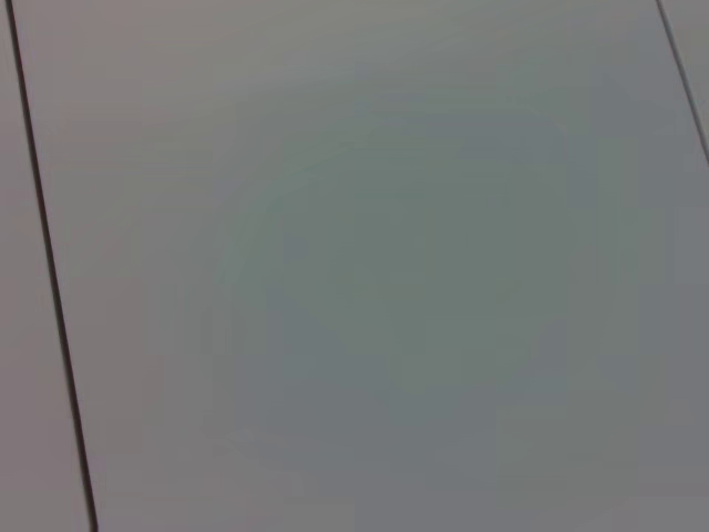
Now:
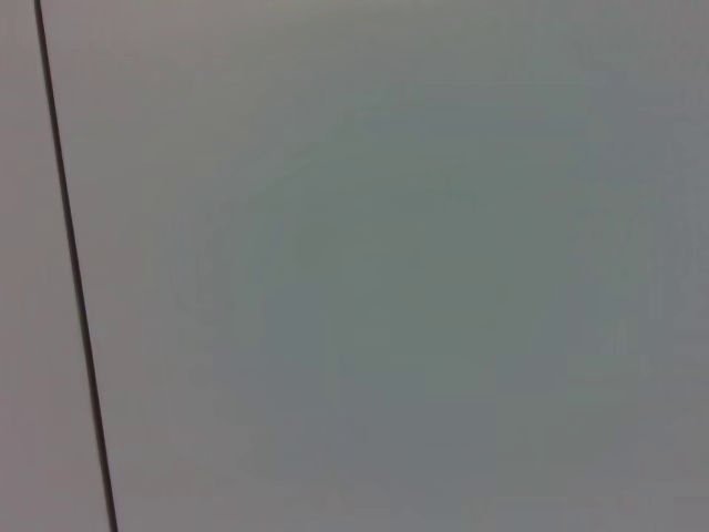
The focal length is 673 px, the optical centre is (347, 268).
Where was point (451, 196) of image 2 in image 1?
[430, 251]
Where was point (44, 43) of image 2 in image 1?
[29, 117]
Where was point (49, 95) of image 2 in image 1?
[34, 167]
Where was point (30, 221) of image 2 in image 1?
[17, 291]
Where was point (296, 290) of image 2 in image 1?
[281, 350]
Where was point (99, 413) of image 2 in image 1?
[88, 482]
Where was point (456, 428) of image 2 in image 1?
[445, 481]
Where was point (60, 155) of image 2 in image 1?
[46, 225]
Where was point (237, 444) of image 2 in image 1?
[227, 508]
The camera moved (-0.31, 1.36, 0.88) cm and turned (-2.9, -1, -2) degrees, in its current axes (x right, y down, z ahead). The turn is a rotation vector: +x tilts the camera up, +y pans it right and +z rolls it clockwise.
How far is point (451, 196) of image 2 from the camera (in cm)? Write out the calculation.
In image 1: (430, 251)
Lens distortion: small
Corrected for the turn = (430, 251) rotated by (2.9, 1, 2) degrees = (443, 220)
Disparity in y = 220 - 196 = 24 px
Pixels from centre = 220 - 268 = -48 px
Depth = (focal length * move down - pixels from centre * move ahead) / disparity = (673 * 1.36 - (-48) * 0.88) / 24 = (915.28 - (-42.24)) / 24 = 957.52 / 24 = 39.9 cm
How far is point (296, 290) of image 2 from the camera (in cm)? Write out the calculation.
In image 1: (281, 350)
Lens distortion: small
Corrected for the turn = (281, 350) rotated by (2.9, 1, 2) degrees = (291, 313)
Disparity in y = 313 - 290 = 23 px
Pixels from centre = 313 - 268 = 45 px
Depth = (focal length * move down - pixels from centre * move ahead) / disparity = (673 * 1.36 - 45 * 0.88) / 23 = (915.28 - 39.6) / 23 = 875.68 / 23 = 38.1 cm
